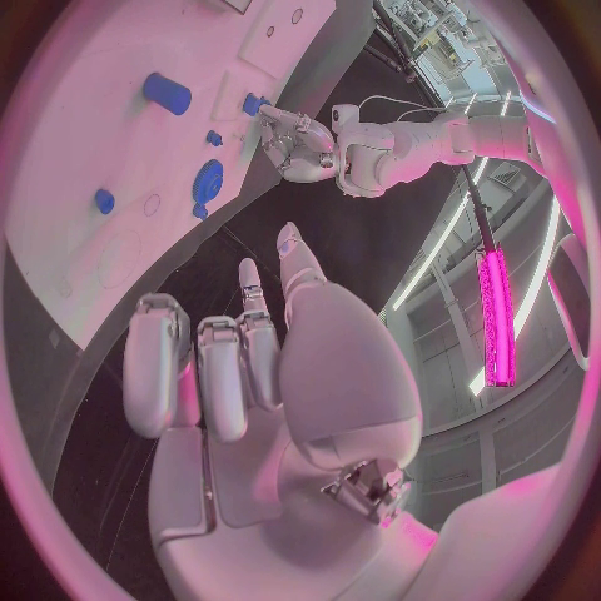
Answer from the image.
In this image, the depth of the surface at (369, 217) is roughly 86 cm.
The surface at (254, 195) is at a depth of 53 cm.
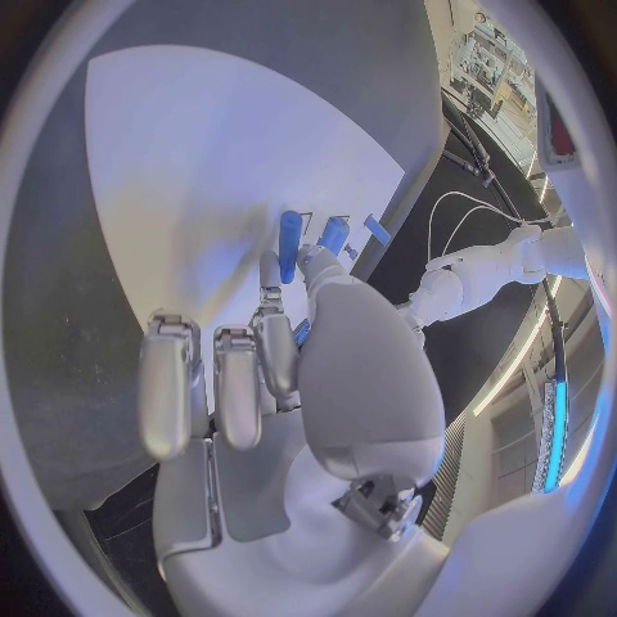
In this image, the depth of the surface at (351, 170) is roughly 15 cm.
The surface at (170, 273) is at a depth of 9 cm.
